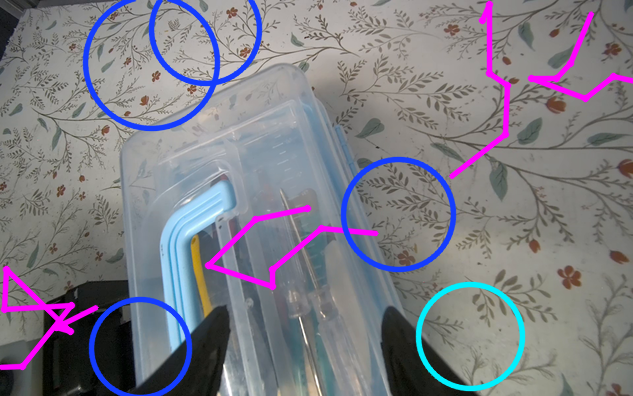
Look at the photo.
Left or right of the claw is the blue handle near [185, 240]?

Left

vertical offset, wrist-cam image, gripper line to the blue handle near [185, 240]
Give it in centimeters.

Up: 0.4 cm

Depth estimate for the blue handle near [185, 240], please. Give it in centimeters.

13.2 cm

